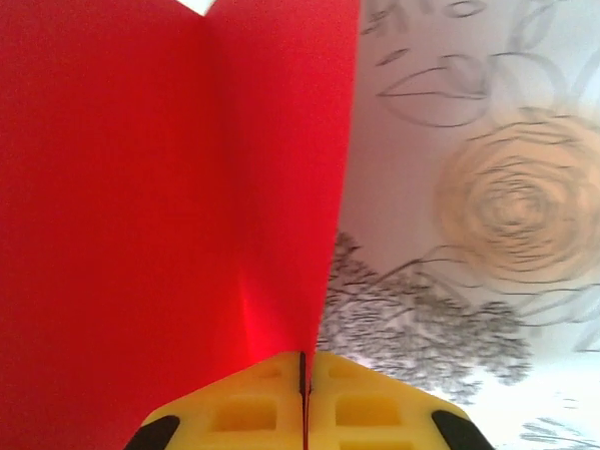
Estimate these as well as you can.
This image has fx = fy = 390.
Is the spot at (267,372) at a shallower depth than the spot at (343,40)? yes
Is the spot at (573,372) at a shallower depth than the spot at (379,368)? yes
Is the spot at (523,362) at a shallower depth than the spot at (341,346)? yes
Need depth of the spot at (139,413) from the camera. I need it in millimeters. Leave out the unit. 131
What's the length of the vector from the spot at (267,372) to the spot at (573,372) (millimeters)? Leave out the unit. 74
